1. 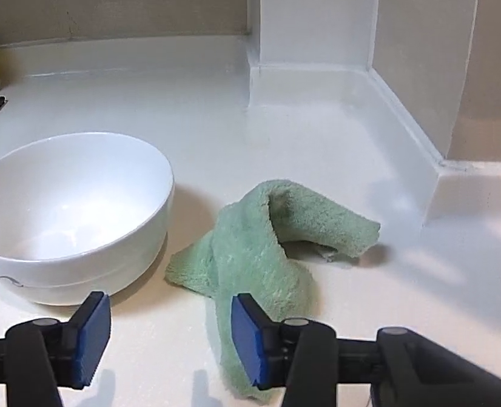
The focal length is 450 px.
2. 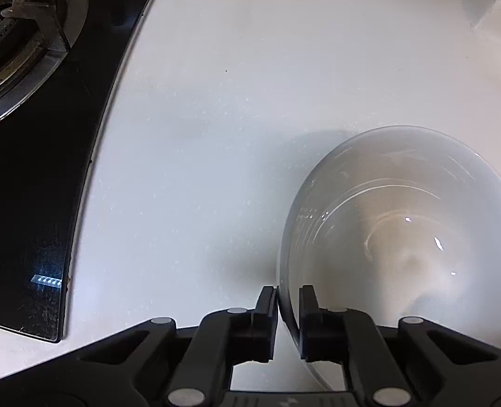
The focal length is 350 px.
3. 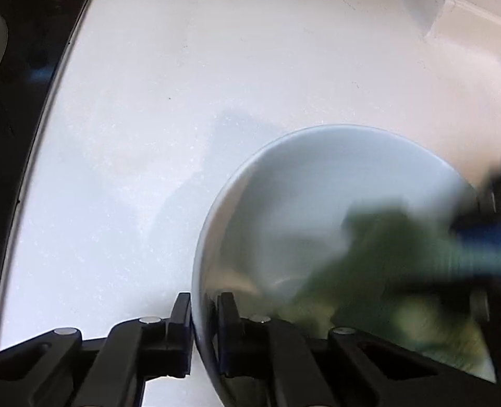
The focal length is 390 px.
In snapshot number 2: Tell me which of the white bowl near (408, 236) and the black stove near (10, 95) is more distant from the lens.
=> The black stove.
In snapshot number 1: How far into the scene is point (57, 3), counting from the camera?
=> 59.0 cm.
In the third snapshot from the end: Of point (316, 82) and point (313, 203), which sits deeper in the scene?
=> Point (316, 82).
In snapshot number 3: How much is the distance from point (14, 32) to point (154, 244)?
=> 22.2 cm.
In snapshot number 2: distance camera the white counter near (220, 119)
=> 24.2 cm.
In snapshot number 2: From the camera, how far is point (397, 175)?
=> 17.3 cm.
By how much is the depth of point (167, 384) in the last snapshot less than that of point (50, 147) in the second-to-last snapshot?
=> 5.1 cm.
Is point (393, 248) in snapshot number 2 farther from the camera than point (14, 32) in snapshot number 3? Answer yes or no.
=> No.
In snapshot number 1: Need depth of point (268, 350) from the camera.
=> 10.0 cm.
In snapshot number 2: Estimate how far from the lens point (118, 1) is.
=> 26.5 cm.
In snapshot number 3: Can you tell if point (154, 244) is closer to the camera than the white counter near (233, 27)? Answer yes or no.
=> Yes.
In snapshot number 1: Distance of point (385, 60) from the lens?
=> 49.4 cm.
